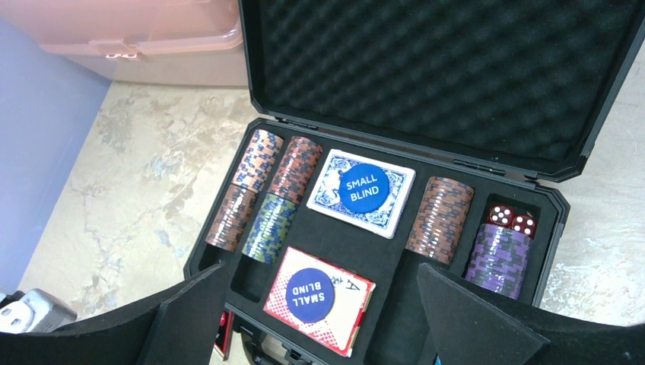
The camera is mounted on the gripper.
the spot at <121, 61> depth	19.4 inches
the spot at <486, 113> depth	11.1 inches
the spot at <474, 65> depth	10.6 inches
the spot at <396, 275> depth	11.5 inches
